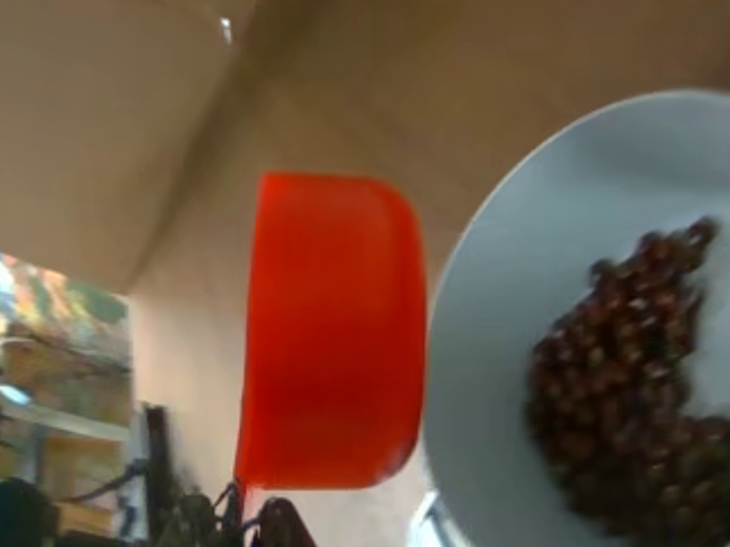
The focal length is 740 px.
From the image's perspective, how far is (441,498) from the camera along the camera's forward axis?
0.20 metres

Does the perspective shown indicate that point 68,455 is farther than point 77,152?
Yes

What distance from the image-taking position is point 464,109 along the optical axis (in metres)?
0.42

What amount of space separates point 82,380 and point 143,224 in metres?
1.79

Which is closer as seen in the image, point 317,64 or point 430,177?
point 430,177

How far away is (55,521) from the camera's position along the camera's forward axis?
496mm

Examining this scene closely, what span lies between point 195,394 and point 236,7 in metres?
0.51

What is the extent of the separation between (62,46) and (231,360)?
507 millimetres

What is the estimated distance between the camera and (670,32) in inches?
12.40

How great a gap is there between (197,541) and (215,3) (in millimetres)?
901

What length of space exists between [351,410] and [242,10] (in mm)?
888

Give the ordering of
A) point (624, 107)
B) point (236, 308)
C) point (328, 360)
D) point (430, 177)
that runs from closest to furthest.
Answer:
point (328, 360), point (624, 107), point (430, 177), point (236, 308)

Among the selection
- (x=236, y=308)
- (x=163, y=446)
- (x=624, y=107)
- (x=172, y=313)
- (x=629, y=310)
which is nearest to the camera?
(x=624, y=107)

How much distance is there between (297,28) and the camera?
735 mm

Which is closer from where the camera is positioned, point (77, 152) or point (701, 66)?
point (701, 66)

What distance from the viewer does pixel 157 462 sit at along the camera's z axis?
0.63 metres

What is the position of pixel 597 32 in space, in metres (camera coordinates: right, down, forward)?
(0.104, -0.110, 0.352)

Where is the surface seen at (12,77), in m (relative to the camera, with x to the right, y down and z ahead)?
(-0.435, -0.242, 0.848)

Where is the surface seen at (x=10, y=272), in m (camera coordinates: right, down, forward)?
(-1.302, -0.003, 2.528)

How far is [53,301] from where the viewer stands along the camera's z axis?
8.483 ft

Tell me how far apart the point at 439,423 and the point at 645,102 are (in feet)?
0.33

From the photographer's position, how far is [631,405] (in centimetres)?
20.9

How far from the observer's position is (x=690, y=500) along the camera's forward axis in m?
0.19
